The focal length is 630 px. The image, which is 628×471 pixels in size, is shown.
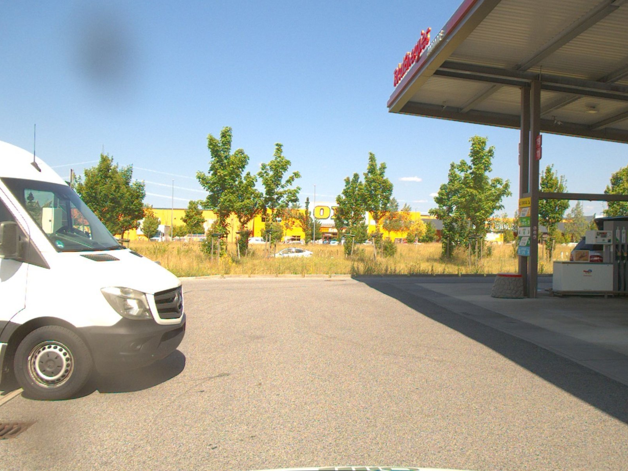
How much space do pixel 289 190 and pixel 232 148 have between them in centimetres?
434

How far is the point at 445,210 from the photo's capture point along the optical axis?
39.2m

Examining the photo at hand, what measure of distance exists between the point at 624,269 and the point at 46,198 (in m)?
15.3

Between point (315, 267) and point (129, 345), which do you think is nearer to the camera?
point (129, 345)

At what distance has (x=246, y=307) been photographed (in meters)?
14.3

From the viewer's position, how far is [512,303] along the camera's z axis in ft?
50.7

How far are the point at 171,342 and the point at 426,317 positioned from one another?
6.97 metres

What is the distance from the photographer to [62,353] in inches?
243

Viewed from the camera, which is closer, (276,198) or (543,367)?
(543,367)

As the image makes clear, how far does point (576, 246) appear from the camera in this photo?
20.0 meters

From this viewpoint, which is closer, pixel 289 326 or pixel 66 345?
pixel 66 345

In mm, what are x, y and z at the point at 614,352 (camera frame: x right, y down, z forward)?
(4161, 1545, 8645)

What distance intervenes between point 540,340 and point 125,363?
6417mm

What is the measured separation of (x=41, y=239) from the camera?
6.23 m

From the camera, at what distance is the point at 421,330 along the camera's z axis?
1055 cm

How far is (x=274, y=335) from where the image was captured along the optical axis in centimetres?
1003

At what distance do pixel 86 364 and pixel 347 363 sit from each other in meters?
3.16

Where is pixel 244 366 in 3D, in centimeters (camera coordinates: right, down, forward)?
(-85, 152, 777)

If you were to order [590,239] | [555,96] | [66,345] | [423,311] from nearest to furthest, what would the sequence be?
[66,345]
[423,311]
[590,239]
[555,96]

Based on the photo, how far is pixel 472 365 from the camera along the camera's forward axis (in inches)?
306

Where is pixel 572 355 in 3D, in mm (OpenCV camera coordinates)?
(3486, 1534, 8429)

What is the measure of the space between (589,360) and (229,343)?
4964 millimetres

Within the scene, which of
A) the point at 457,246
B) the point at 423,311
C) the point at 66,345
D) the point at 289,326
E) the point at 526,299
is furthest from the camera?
the point at 457,246
